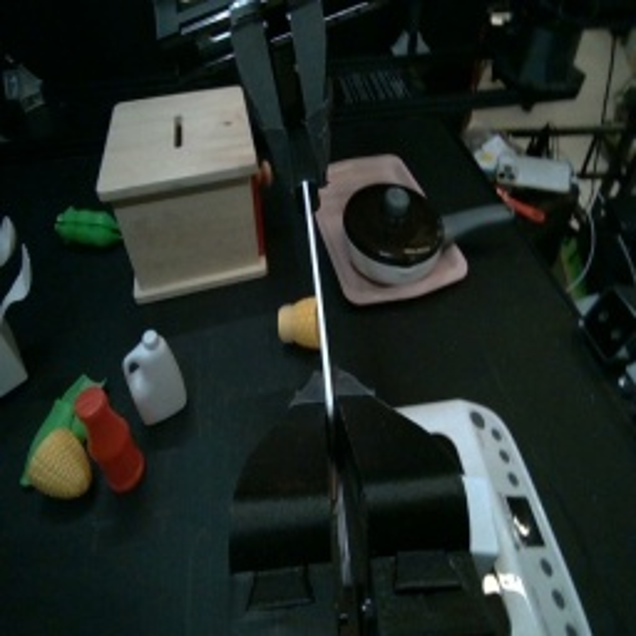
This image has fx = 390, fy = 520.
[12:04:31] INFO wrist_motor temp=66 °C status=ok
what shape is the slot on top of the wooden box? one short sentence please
it's a narrow, elongated slit.

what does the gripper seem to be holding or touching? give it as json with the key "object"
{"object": "a long, thin, shiny strip, maybe something seen edge-on"}

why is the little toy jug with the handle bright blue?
it isn't blue, it's white

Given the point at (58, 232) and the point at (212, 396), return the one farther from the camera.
the point at (58, 232)

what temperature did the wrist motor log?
66 °c

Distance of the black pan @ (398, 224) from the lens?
15.8 inches

